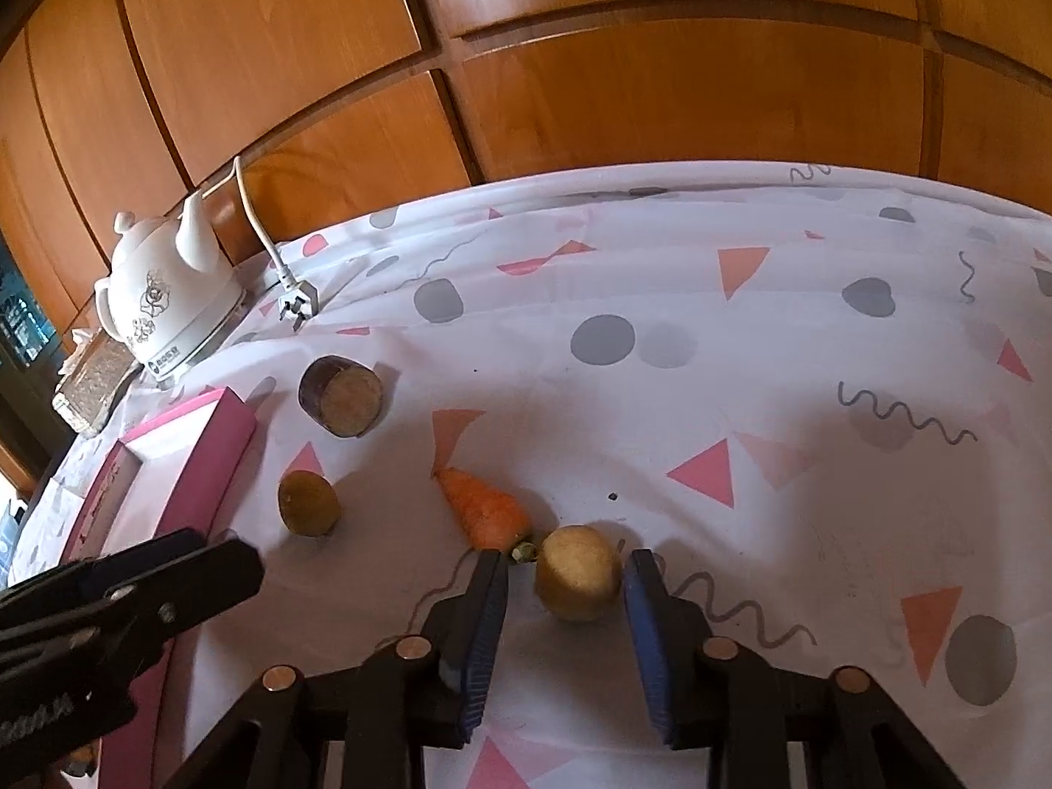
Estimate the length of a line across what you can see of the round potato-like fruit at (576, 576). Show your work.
True span ≈ 2.8 cm
Endpoints: (574, 622), (580, 524)
Span in pixels = √((580 − 574)² + (622 − 524)²) = 98 px
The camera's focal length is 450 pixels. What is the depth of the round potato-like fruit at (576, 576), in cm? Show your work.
Depth = focal length × true span / span in pixels = 450 × 2.8 / 98 = 12.9 cm
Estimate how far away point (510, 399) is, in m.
0.194
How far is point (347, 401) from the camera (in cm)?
18.9
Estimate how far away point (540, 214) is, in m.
0.302
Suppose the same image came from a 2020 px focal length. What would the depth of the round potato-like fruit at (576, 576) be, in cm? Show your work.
Depth = focal length × true span / span in pixels = 2020 × 2.8 / 98 = 57.7 cm
